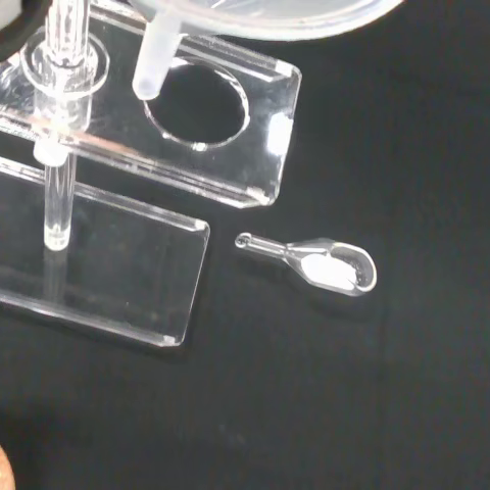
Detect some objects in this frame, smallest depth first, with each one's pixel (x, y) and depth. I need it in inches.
clear glass tube: [66, 20]; 10.1 in
clear glass tube: [59, 181]; 14.4 in
clear glass scoop: [348, 270]; 18.1 in

